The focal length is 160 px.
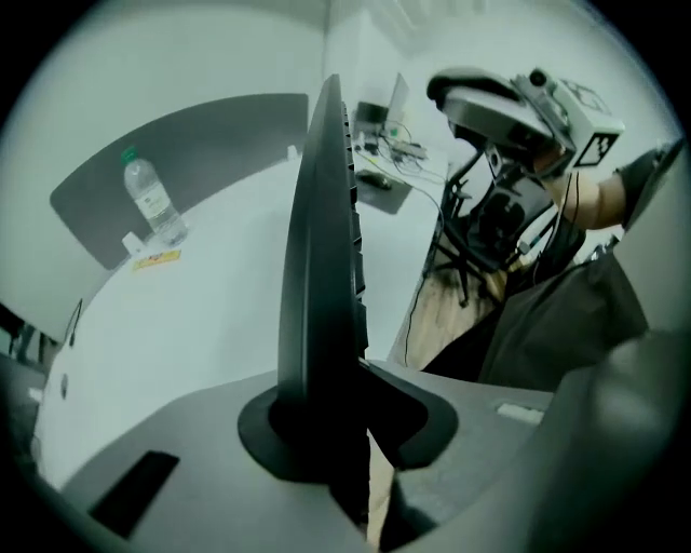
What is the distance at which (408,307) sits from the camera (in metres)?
0.26

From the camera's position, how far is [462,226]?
0.98 meters

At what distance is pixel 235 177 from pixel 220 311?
0.44 metres

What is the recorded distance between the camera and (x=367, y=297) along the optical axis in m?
0.26

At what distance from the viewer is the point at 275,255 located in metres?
0.28

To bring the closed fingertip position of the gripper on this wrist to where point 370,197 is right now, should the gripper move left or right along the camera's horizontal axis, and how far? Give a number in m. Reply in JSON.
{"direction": "right", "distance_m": 0.065}

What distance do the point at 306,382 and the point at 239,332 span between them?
7.31 inches

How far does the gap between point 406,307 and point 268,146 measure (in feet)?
2.07

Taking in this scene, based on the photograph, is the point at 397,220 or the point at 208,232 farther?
the point at 397,220

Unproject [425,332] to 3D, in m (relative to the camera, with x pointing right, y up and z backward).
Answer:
(0.595, -0.408, -1.102)

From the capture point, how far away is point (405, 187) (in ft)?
1.69

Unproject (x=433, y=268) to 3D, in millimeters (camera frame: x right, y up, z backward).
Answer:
(819, 81, -1409)

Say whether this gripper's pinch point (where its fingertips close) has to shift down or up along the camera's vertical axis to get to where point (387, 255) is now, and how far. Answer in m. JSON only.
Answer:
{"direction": "up", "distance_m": 0.096}

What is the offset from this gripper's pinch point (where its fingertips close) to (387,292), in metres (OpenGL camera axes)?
(0.061, 0.028, -0.156)

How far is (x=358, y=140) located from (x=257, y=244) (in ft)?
3.33

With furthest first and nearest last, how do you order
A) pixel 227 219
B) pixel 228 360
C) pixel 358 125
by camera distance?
pixel 358 125
pixel 227 219
pixel 228 360

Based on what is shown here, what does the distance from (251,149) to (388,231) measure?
48.8 centimetres

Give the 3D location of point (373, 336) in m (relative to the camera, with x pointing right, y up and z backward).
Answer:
(0.039, -0.084, -0.221)

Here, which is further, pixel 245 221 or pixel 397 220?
pixel 397 220

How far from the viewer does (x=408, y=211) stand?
42.6cm

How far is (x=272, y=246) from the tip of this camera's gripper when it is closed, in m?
0.25

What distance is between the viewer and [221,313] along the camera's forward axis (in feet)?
0.67

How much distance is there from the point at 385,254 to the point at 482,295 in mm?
1674

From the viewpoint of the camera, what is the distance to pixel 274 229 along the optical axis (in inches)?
12.37

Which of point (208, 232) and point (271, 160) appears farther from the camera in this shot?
point (271, 160)

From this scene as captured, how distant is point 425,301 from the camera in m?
1.24

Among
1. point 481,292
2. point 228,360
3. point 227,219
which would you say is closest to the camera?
point 228,360
